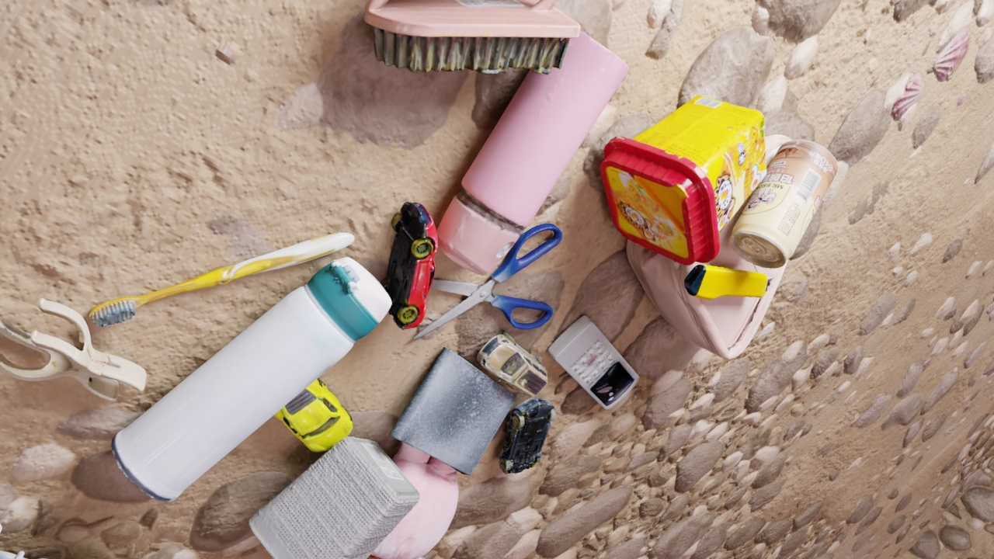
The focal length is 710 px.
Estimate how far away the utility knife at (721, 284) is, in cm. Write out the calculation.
Edges: (684, 279), (767, 288)
Actual span parallel to the image plane ≈ 8.1 cm
Apparent span = √((767 − 684)² + (288 − 279)²) = 83 px
Depth = focal length × actual span / apparent span = 710 × 8.1 / 83 = 69.3 cm
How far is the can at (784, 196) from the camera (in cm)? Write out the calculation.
Edges: (817, 143), (750, 262)
Actual span parallel to the image plane ≈ 13.0 cm
Apparent span = √((817 − 750)² + (262 − 143)²) = 137 px
Depth = focal length × actual span / apparent span = 710 × 13.0 / 137 = 67.4 cm
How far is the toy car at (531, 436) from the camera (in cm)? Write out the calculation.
Edges: (537, 398), (510, 473)
Actual span parallel to the image plane ≈ 8.9 cm
Apparent span = √((537 − 510)² + (473 − 398)²) = 80 px
Depth = focal length × actual span / apparent span = 710 × 8.9 / 80 = 79.0 cm
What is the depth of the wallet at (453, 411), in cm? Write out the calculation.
Edges: (481, 371), (429, 456)
Actual span parallel to the image plane ≈ 9.8 cm
Apparent span = √((481 − 429)² + (456 − 371)²) = 100 px
Depth = focal length × actual span / apparent span = 710 × 9.8 / 100 = 69.6 cm
